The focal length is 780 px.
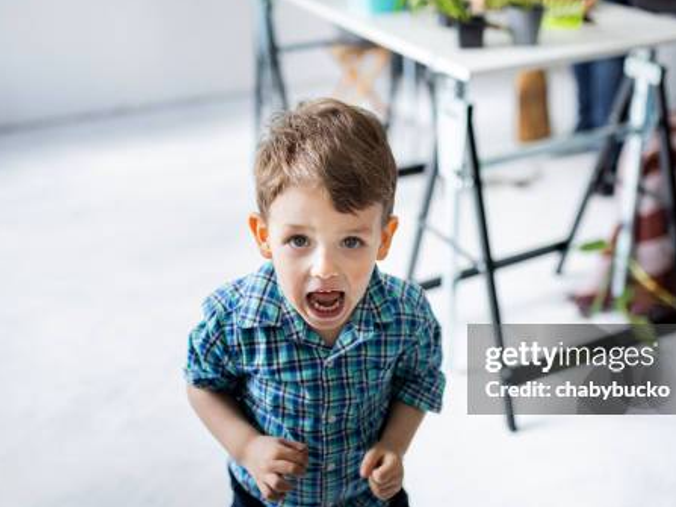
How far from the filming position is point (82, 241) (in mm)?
2552

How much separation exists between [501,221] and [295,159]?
188 cm

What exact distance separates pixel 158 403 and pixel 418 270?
0.87m

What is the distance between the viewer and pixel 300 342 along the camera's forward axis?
0.87 m

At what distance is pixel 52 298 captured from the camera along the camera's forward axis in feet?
7.31

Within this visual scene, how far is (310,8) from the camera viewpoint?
6.71 ft

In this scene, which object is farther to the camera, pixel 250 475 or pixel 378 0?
pixel 378 0

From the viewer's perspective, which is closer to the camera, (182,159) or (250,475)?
(250,475)

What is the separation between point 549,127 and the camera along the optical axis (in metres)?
3.17

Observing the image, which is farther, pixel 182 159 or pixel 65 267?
pixel 182 159

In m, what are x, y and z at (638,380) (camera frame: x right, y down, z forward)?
(0.71, 0.30, 1.80)

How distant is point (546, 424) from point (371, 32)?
0.94m

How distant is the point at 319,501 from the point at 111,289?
1.48 m

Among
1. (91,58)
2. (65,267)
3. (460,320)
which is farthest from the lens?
(91,58)

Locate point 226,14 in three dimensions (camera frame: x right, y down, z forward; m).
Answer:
(-0.53, -1.14, 3.79)

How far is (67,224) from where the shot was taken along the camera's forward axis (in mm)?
2676

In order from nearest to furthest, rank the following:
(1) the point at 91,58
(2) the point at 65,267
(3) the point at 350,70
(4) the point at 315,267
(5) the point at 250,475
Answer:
(4) the point at 315,267 → (5) the point at 250,475 → (2) the point at 65,267 → (3) the point at 350,70 → (1) the point at 91,58

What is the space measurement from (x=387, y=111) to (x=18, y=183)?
143 cm

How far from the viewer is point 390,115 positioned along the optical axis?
10.1 ft

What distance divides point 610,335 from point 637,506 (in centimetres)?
45

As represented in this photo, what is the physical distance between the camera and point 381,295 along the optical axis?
2.95 feet

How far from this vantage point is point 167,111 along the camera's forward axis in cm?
377

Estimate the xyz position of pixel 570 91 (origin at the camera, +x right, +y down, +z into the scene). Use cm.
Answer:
(113, -79, 376)
